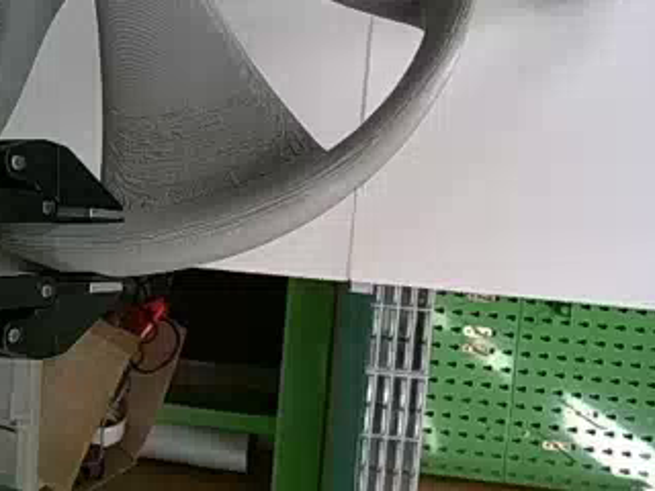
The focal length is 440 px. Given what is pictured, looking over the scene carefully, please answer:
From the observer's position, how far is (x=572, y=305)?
1258 millimetres

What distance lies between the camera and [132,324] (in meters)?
0.84

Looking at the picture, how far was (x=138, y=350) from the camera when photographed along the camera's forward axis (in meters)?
0.87

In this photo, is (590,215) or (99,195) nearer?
(99,195)

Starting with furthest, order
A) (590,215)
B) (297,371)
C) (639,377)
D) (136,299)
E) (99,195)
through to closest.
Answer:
(639,377), (136,299), (297,371), (590,215), (99,195)

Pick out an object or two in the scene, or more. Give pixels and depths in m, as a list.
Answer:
- wheel (396,123): 0.144 m

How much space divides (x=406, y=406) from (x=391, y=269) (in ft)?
2.68

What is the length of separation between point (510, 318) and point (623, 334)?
11.97 inches

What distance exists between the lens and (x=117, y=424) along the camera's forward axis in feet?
2.78

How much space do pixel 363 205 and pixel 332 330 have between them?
19.4 centimetres

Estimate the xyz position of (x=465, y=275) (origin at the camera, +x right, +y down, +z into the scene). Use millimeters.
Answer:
(121, 26, 397)

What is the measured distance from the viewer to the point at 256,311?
1.32 meters

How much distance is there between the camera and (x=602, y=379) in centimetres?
125.7

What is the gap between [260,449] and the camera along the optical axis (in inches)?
49.32

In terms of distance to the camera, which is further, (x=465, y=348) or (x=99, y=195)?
(x=465, y=348)

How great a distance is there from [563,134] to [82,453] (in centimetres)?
82.7

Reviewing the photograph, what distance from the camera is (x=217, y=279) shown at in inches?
52.09

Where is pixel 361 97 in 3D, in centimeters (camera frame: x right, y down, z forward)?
(2.9, -13.3, 39.9)
